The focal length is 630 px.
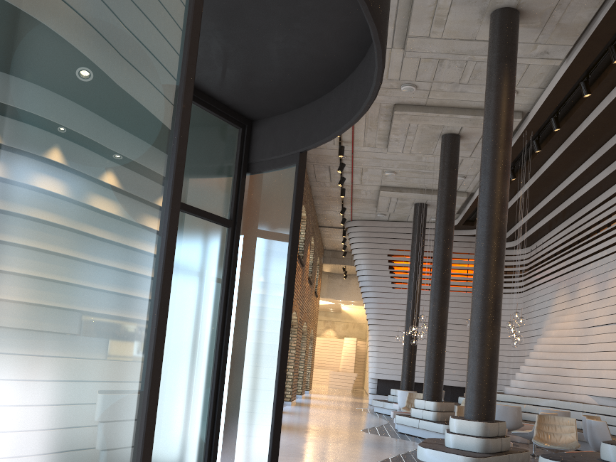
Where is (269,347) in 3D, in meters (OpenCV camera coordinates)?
(-0.23, 0.69, 3.66)

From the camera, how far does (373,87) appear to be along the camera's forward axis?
285 cm

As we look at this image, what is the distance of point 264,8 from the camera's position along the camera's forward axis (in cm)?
284

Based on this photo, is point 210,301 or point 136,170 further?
point 210,301

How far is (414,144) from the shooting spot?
13.6 m

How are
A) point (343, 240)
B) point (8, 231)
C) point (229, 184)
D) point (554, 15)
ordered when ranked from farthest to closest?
point (343, 240) > point (554, 15) > point (229, 184) > point (8, 231)

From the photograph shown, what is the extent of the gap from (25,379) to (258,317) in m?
2.59

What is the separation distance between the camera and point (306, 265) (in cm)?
1877

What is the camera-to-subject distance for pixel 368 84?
9.87 feet

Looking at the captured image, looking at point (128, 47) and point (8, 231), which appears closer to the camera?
point (8, 231)

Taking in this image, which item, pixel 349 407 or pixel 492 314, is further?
pixel 349 407

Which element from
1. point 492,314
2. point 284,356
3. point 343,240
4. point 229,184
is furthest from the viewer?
point 343,240

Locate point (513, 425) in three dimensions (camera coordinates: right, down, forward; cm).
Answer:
(389, 368, 1156)

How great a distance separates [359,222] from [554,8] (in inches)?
520

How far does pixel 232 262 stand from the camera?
3.91 m

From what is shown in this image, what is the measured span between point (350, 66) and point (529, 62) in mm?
7423

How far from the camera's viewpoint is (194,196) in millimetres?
3704

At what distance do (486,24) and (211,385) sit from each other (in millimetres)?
7049

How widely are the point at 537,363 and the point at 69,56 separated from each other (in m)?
14.8

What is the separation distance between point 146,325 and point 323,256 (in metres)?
25.8

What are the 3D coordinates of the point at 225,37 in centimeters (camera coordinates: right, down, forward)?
(-40, -92, 312)

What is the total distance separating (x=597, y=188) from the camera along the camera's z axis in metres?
13.4

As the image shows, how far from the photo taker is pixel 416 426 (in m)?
11.6
